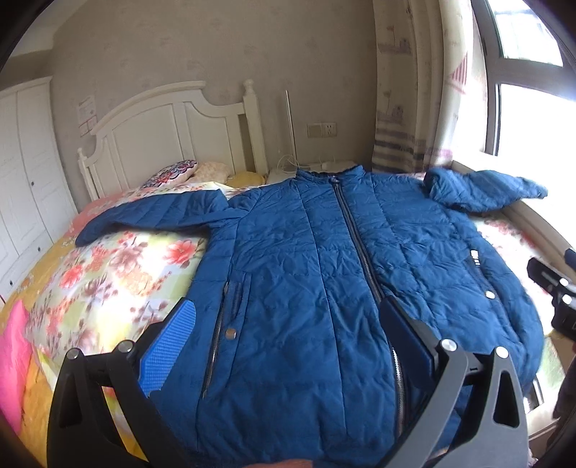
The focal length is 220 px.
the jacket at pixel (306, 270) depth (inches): 12.2
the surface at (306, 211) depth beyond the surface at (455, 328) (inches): 11.1
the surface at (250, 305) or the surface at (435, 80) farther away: surface at (435, 80)
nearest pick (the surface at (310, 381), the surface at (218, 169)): surface at (310, 381)
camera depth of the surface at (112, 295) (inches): 11.3
